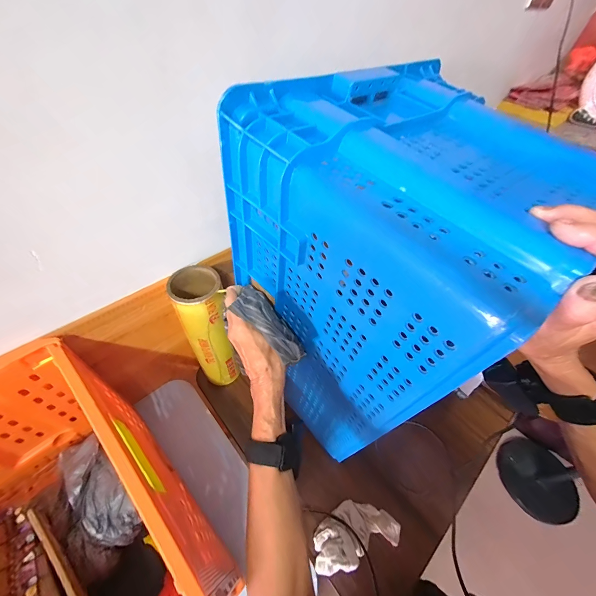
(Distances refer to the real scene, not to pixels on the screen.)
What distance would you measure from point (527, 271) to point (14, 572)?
0.639 metres

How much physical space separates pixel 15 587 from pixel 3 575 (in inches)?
0.84

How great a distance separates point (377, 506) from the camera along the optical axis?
525 mm

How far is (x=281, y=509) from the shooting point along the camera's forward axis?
28.4cm

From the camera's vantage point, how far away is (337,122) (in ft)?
0.889

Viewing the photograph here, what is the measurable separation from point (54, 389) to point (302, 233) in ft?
1.514

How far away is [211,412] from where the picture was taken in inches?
24.02

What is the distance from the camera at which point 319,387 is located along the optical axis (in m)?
0.450

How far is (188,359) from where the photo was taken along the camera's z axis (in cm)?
67.0

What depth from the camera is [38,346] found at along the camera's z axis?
1.221 ft

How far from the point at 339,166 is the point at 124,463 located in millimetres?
380

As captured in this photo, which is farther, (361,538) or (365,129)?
(361,538)

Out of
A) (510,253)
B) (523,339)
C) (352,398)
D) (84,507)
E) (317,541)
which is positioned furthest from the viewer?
(317,541)

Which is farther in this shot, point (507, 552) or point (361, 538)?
point (507, 552)

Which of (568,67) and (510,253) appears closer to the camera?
(510,253)

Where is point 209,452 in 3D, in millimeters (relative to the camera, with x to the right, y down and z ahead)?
(-179, 311, 558)

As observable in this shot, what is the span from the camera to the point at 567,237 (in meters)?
0.181

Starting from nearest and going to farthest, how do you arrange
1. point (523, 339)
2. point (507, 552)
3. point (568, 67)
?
1. point (523, 339)
2. point (507, 552)
3. point (568, 67)

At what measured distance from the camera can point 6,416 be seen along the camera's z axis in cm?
41.3

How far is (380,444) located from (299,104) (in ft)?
2.039

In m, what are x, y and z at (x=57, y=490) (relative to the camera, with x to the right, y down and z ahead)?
(-0.399, 0.320, 0.459)

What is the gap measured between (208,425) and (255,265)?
39.4 cm

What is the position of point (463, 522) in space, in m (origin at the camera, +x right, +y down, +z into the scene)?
(0.663, 0.896, 1.106)
